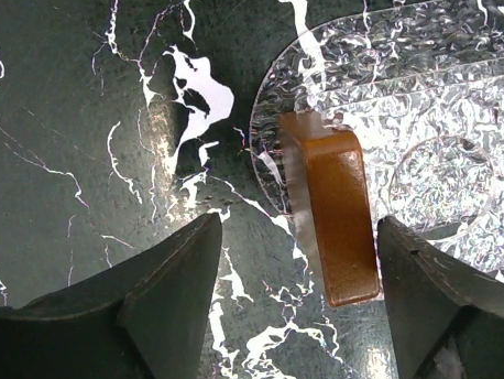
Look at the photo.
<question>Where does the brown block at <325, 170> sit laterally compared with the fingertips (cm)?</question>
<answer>0.9 right</answer>
